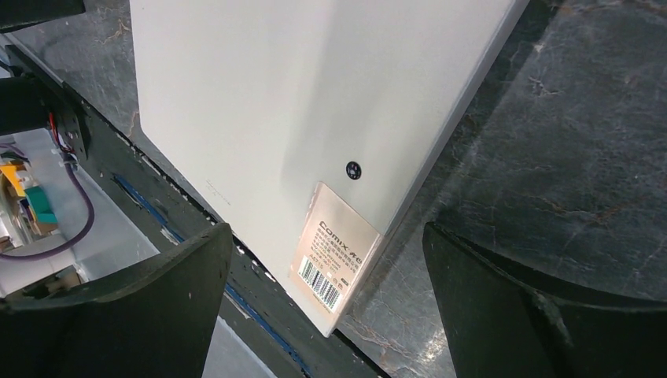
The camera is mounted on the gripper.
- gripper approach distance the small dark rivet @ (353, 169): 1.6 centimetres
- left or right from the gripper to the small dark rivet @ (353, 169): right
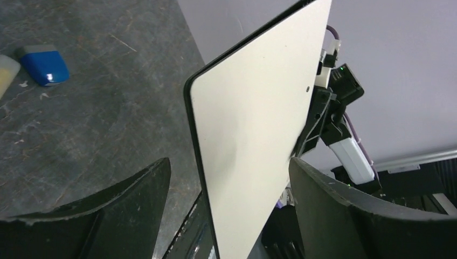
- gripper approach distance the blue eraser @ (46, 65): 18.6 centimetres
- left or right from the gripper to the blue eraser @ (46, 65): left
